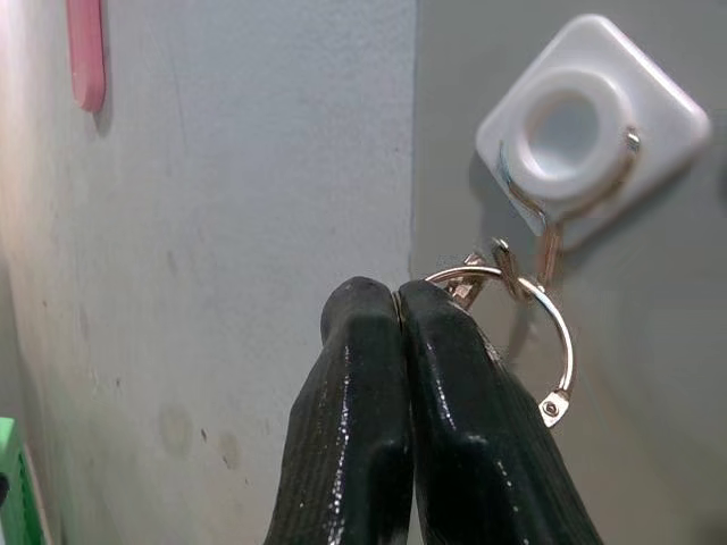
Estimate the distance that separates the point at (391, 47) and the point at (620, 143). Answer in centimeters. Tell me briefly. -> The straight-line distance between the point at (391, 47) and the point at (620, 143) is 8.3 cm.
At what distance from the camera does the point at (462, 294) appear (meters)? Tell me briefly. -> The distance from the camera to the point at (462, 294) is 0.129 m.
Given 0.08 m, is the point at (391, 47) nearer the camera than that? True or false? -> false
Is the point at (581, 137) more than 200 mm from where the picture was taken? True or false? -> false
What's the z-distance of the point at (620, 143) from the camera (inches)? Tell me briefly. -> From the lens, the point at (620, 143) is about 3.6 in away.
